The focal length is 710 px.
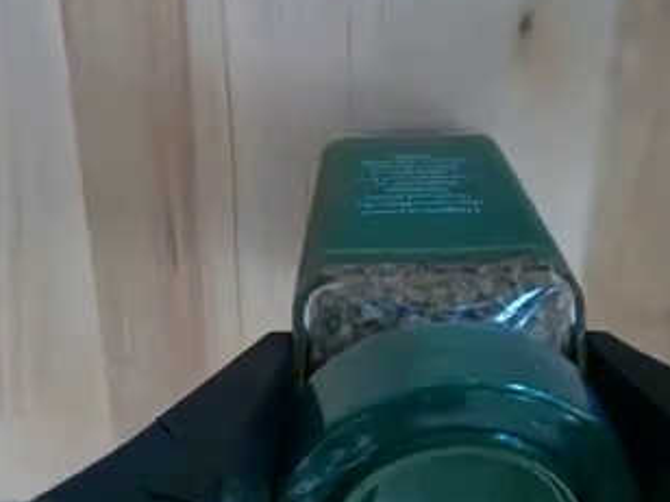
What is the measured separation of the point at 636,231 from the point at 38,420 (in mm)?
174

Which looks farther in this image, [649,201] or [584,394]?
[649,201]

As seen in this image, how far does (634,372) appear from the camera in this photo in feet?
0.284

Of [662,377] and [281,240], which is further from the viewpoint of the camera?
[281,240]

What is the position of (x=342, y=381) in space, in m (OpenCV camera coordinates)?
(0.001, 0.015, 0.082)

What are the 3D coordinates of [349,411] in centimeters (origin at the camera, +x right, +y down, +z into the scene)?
(0.2, 1.8, 7.7)

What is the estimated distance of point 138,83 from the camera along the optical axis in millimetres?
173

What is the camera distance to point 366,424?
0.248 feet

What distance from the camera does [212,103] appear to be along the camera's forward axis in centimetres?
17.4

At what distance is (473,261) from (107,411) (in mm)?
141

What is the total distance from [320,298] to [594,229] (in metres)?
0.111

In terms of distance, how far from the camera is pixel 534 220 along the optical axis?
112 millimetres

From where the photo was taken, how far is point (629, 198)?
17.9 centimetres

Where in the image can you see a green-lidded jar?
[440,318]

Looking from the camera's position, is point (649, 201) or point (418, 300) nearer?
point (418, 300)

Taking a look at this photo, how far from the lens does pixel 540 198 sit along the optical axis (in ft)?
0.591

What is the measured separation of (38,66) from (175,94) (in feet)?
0.109

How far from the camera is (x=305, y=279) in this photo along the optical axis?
101mm
